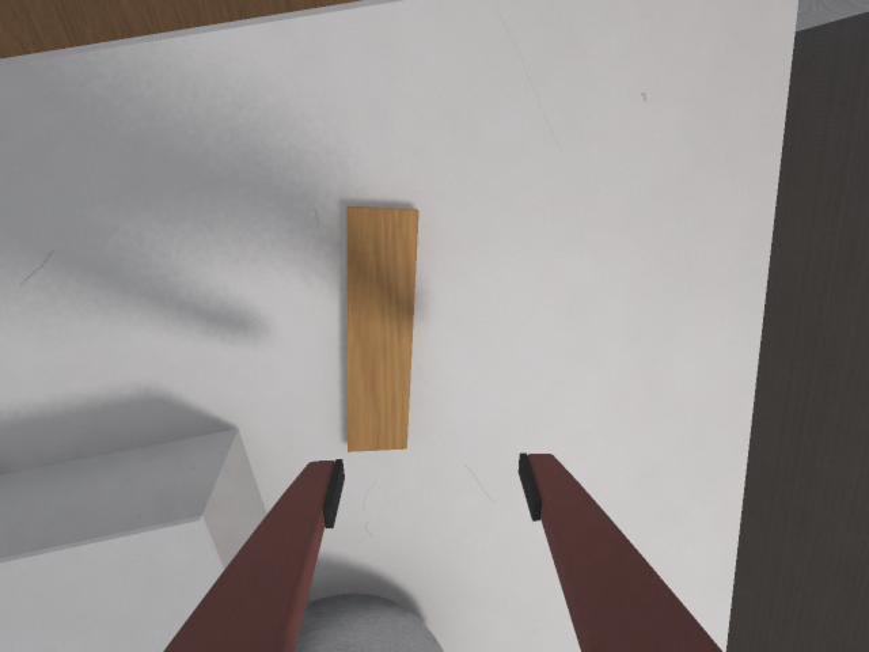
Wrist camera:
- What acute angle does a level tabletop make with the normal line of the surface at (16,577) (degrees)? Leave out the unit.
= 90
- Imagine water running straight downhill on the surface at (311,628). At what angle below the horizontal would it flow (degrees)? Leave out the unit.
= 75
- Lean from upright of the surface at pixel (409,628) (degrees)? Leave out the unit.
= 16
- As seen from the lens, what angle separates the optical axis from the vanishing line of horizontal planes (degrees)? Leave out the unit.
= 67
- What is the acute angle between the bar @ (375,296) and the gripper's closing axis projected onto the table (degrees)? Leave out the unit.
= 85
